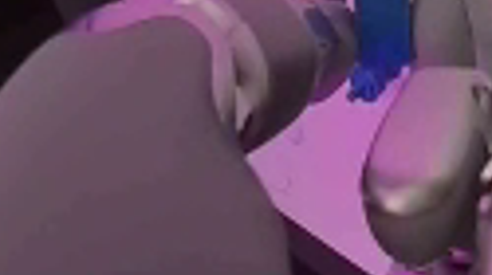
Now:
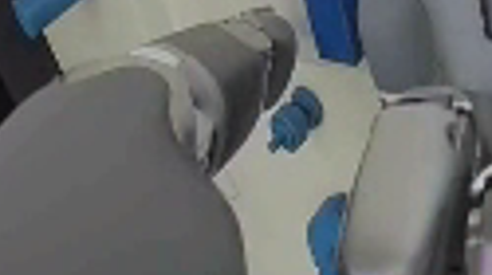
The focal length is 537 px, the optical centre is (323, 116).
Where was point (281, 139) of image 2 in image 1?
[360, 91]
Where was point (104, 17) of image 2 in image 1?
out of view
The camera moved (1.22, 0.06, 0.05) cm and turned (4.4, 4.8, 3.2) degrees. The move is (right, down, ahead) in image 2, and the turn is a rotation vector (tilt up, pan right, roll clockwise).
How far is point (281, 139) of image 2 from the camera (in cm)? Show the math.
Same point in image 1: (360, 91)
Lens distortion: small
With the camera's turn undone = (360, 91) rotated by (-4.4, -4.8, -3.2) degrees = (315, 132)
Shift in x = 315 - 281 = 34 px
Pixels from centre = 315 - 323 = -8 px
Depth = (focal length * move right - pixels from centre * move ahead) / shift = (537 * 1.22 - (-8) * 0.05) / 34 = (655.14 - (-0.4)) / 34 = 655.54 / 34 = 19.3 cm
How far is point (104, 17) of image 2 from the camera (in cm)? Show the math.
Same point in image 1: out of view, so can't triangulate
Depth by eye ~ 23.3 cm
